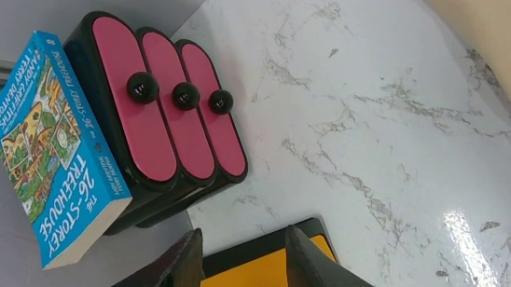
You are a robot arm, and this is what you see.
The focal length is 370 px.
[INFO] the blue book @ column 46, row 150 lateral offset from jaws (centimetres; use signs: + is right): -19
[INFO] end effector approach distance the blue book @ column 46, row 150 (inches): 7
